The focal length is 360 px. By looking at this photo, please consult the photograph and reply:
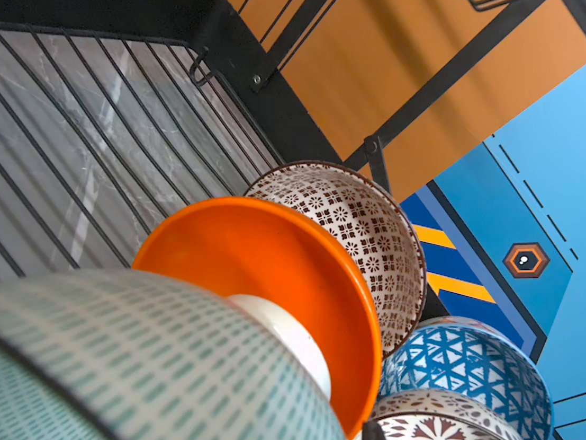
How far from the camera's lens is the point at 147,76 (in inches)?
11.15

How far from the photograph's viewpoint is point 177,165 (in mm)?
267

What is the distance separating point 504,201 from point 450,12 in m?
0.185

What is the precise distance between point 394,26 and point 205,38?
184 mm

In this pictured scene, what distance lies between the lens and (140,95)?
0.903 feet

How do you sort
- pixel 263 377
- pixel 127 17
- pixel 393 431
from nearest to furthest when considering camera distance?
pixel 263 377
pixel 393 431
pixel 127 17

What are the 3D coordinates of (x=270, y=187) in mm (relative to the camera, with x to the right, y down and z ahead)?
(-10, -16, 192)

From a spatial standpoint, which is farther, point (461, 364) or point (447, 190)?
point (447, 190)

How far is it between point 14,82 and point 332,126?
28.3 cm

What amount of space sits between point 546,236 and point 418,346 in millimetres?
211

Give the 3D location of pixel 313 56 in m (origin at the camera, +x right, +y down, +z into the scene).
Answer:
(0.026, -0.170, 0.406)

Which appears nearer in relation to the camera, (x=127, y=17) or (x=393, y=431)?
(x=393, y=431)

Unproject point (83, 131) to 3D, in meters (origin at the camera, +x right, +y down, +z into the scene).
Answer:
(-0.120, -0.048, 0.233)

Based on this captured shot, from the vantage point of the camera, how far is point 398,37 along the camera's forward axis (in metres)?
0.355

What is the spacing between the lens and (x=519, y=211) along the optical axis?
0.355 meters

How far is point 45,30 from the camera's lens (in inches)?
9.04

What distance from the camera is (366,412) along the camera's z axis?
0.431 ft

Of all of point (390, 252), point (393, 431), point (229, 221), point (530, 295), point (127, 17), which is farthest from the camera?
point (530, 295)

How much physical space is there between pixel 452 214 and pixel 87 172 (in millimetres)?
343

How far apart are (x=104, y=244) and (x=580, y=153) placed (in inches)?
15.69

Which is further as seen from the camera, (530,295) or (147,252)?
(530,295)

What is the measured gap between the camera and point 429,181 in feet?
1.282

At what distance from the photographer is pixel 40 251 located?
187mm
